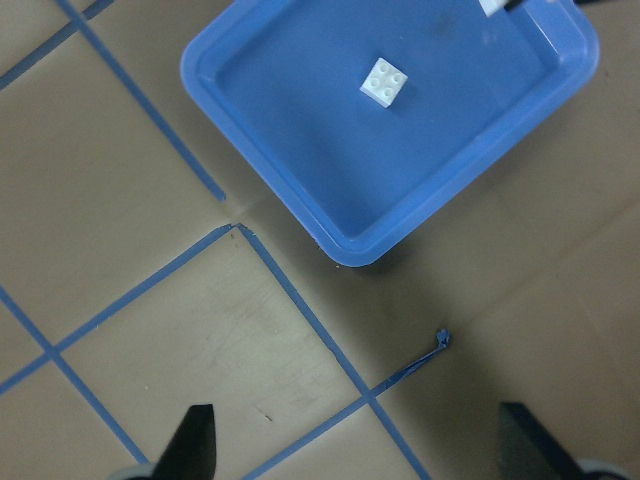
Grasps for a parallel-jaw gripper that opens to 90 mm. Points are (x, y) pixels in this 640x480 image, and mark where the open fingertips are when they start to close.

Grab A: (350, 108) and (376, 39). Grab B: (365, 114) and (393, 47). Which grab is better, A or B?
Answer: B

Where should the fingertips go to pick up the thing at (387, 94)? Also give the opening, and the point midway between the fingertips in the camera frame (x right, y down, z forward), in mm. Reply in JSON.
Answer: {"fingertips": [[346, 66], [417, 103]], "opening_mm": 81, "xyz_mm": [58, -154, 463]}

